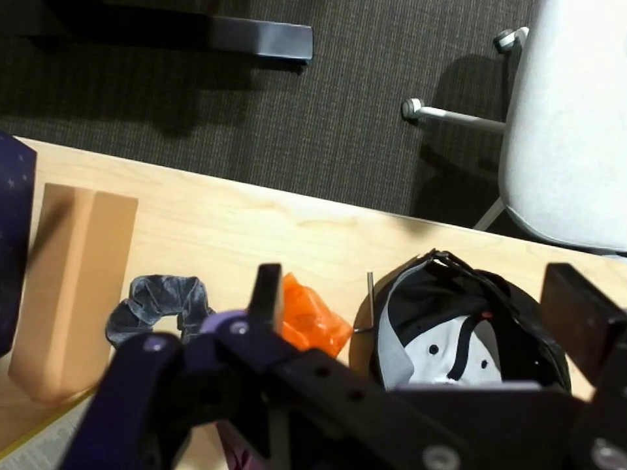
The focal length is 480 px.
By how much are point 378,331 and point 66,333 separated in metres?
0.25

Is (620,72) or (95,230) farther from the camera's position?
(620,72)

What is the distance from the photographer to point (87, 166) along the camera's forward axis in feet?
1.37

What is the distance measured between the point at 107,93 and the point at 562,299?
1.19 meters

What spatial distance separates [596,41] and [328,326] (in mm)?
776

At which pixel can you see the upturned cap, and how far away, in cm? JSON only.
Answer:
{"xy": [460, 326], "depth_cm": 48.3}

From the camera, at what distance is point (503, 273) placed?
0.49 metres

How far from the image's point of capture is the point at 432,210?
4.257 feet

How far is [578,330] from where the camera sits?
137 millimetres

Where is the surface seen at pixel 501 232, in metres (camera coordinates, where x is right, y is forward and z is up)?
(0.529, 1.331, 0.007)

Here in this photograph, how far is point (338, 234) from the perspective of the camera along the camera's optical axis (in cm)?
46.2

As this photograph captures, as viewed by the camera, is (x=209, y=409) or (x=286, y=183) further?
(x=286, y=183)

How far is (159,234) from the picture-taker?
0.43 metres

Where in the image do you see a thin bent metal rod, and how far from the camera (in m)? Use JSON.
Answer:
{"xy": [371, 301], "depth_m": 0.470}

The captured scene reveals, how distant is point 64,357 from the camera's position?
1.177ft

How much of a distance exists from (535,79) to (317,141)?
0.55m

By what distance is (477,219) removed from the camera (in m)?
1.32

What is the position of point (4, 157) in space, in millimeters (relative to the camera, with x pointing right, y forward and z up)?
(-229, 361, 57)
